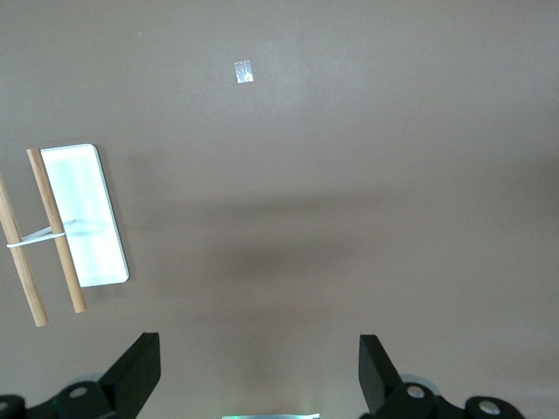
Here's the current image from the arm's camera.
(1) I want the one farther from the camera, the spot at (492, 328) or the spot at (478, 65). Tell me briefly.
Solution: I think the spot at (492, 328).
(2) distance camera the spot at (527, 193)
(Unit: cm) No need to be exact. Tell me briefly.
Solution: 56 centimeters, roughly.
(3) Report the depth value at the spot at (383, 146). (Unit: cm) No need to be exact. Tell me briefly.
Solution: Somewhere near 54 centimeters.
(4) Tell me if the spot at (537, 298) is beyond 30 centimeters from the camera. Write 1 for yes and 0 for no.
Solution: 1
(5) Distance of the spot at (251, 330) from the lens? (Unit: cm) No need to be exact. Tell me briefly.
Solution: Its depth is about 62 centimeters.
